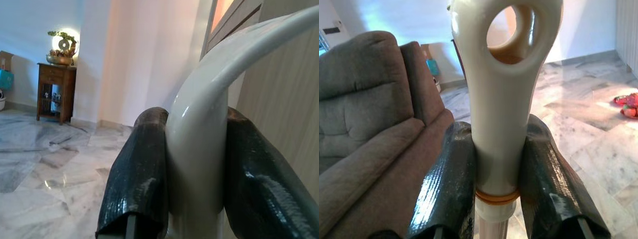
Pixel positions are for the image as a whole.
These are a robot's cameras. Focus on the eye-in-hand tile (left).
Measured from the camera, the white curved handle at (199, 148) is 6cm away.
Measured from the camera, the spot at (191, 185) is 7cm away.
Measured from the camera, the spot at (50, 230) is 112cm away.
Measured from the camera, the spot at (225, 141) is 7cm away.
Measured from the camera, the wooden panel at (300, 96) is 62cm away.
